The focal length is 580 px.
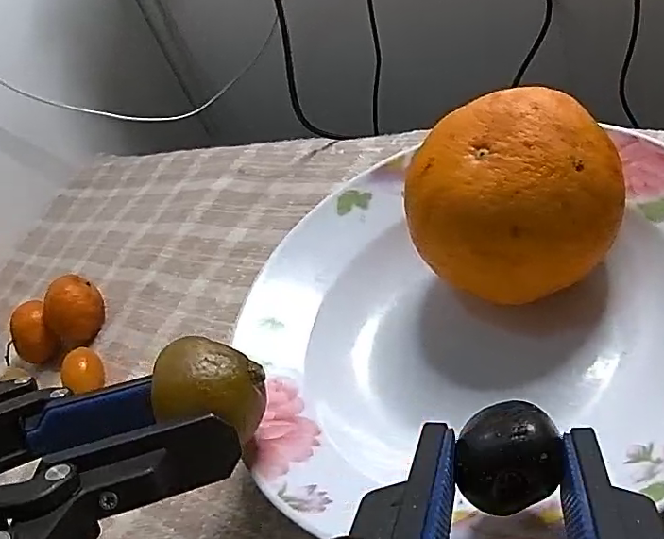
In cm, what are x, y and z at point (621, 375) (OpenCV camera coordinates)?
(8.5, 3.2, 15.6)

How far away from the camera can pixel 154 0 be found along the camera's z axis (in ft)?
1.803

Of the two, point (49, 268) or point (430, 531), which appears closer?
point (430, 531)

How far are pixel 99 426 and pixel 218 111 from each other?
1.686 ft

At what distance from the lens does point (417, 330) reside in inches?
8.18

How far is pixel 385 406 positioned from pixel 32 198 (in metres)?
0.464

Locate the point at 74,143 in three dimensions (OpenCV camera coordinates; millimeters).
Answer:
(-269, -125, 543)

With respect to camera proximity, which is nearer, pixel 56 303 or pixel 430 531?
pixel 430 531

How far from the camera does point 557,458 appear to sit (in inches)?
4.21

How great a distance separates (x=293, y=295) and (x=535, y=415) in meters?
0.123

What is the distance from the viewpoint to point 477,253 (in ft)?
0.555

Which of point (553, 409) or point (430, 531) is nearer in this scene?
point (430, 531)

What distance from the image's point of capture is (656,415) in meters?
0.131

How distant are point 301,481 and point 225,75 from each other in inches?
20.01

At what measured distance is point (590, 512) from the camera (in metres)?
0.081

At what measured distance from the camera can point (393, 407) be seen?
0.190m

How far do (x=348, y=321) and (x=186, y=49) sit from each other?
0.478m

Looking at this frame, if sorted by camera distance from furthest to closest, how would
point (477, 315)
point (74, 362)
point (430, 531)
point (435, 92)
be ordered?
point (435, 92) > point (74, 362) > point (477, 315) > point (430, 531)

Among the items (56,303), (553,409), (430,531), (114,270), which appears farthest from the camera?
(114,270)

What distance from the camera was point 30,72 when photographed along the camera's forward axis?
19.26 inches

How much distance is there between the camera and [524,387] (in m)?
0.172

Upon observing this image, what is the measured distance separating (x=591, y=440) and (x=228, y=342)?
0.186 m

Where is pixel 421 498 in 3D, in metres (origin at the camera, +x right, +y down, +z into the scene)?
(0.014, 0.038, 0.092)
